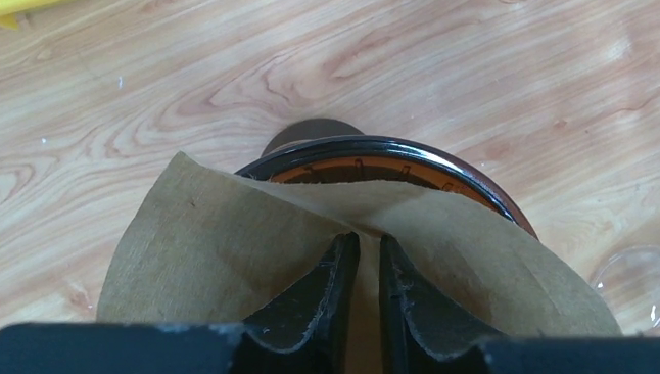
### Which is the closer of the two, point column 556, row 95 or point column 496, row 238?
point column 496, row 238

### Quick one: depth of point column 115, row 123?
30.5 centimeters

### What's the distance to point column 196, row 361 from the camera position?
3.3 centimeters

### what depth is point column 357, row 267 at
13.1 centimeters

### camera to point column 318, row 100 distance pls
30.3 centimeters

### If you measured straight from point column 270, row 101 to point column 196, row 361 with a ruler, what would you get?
28.1 centimeters

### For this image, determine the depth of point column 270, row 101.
30.3 centimeters

